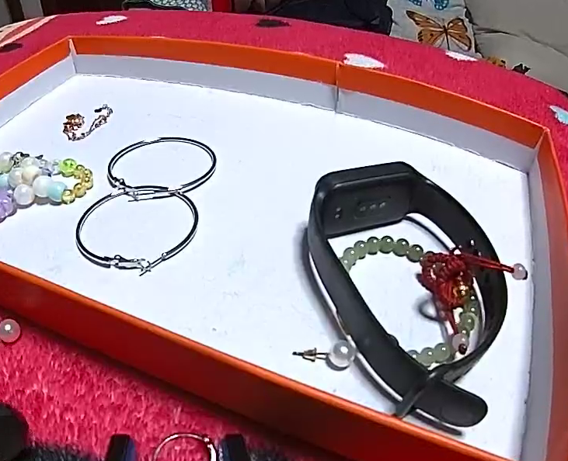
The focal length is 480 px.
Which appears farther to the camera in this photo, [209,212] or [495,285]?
[209,212]

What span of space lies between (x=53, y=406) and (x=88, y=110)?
19.3cm

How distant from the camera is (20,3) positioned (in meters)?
2.082

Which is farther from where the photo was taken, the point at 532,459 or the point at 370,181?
the point at 370,181

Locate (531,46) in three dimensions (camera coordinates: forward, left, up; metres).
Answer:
(1.385, -0.862, 0.655)

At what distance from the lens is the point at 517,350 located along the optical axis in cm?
14.9

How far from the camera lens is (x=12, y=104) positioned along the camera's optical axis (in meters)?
0.257

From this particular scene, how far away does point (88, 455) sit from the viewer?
111mm

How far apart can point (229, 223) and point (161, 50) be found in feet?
0.507

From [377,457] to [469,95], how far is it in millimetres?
279

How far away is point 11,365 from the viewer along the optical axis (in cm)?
13.0

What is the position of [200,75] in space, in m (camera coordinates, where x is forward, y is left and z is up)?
(0.278, 0.046, 0.096)

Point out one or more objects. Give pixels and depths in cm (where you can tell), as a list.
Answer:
- pearl stud [342,353]: 13.8 cm
- green bracelet [381,247]

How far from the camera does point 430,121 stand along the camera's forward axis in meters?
0.244

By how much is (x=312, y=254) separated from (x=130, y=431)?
0.272 ft

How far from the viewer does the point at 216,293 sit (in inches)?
6.21

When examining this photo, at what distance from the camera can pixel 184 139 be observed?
9.09 inches

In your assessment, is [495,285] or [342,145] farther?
[342,145]
